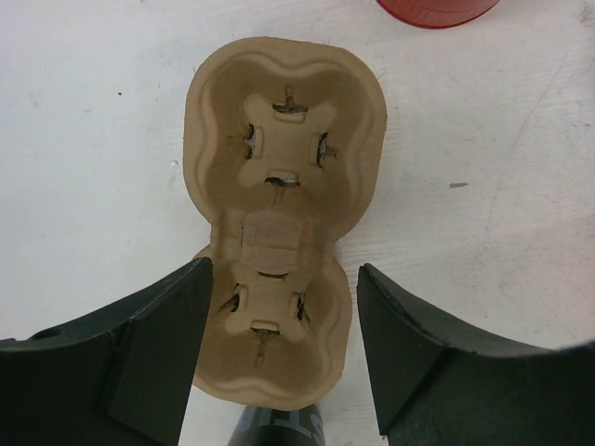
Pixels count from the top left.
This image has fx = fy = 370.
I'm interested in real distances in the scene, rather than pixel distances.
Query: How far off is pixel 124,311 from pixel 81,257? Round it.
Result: ~24 cm
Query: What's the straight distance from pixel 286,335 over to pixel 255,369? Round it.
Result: ~4 cm
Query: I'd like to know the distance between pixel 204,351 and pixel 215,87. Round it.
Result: ~16 cm
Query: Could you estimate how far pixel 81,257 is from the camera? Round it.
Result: ~29 cm
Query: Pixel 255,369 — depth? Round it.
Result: ~24 cm
